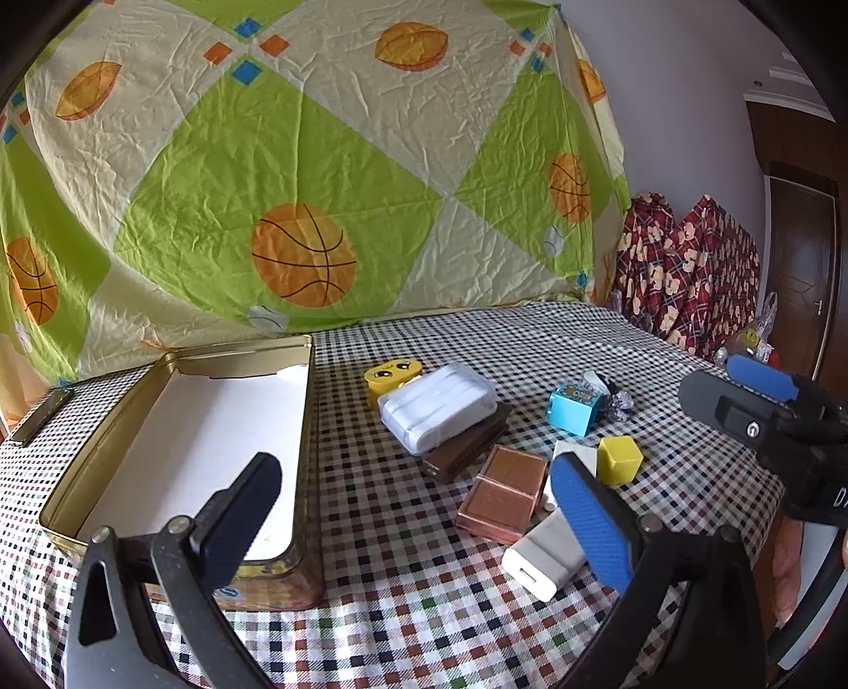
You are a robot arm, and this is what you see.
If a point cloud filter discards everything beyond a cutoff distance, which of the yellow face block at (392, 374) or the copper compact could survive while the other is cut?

the copper compact

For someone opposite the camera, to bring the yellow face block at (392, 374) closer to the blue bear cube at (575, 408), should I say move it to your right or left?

left

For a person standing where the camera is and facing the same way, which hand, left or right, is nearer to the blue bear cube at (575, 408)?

right

